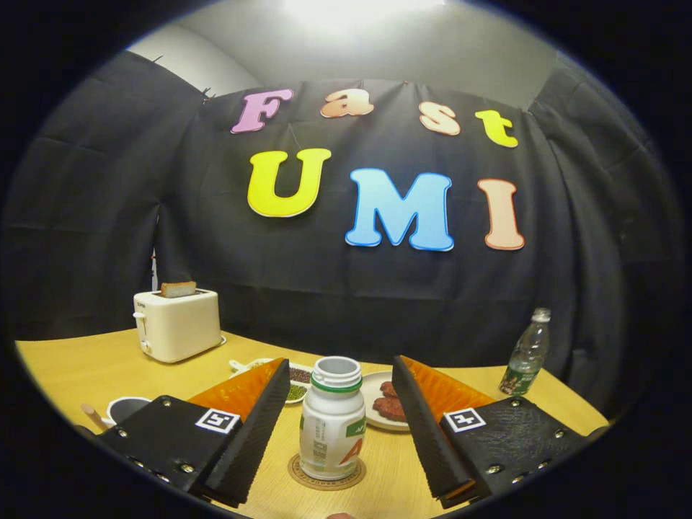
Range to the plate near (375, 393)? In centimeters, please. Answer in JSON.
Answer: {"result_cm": 38.1}
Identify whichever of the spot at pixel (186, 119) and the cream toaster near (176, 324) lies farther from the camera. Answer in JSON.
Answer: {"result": "spot at pixel (186, 119)"}
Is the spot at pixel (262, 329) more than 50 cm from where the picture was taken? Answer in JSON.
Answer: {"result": true}
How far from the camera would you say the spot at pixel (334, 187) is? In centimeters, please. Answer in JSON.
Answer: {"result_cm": 79.2}
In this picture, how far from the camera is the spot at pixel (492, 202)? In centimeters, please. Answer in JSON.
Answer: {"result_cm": 69.1}
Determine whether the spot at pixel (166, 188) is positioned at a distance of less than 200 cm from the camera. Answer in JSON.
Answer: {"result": true}
